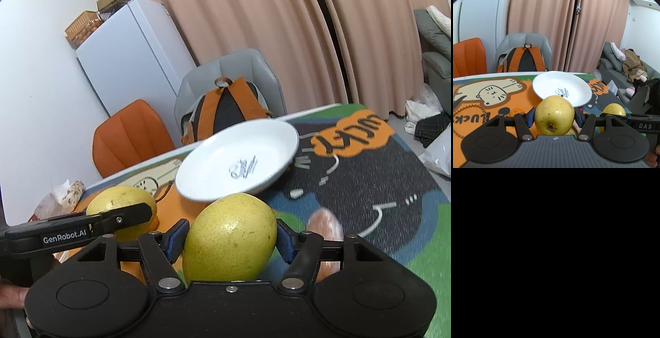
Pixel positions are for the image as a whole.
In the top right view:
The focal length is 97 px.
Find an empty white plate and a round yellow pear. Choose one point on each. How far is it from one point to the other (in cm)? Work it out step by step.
Empty white plate: at (543, 82), depth ≈ 35.4 cm
Round yellow pear: at (554, 115), depth ≈ 10.8 cm
Offset across the image ≈ 6.3 cm
Depth offset = 35.4 − 10.8 = 24.6 cm
Total distance = √(offset across the image² + depth offset²) = √(6.3² + 24.6²) = 25.4 cm
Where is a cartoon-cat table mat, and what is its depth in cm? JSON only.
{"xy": [525, 98], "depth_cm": 30.2}
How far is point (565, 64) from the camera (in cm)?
172.5
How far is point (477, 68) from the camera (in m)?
0.691
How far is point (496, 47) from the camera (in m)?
0.797
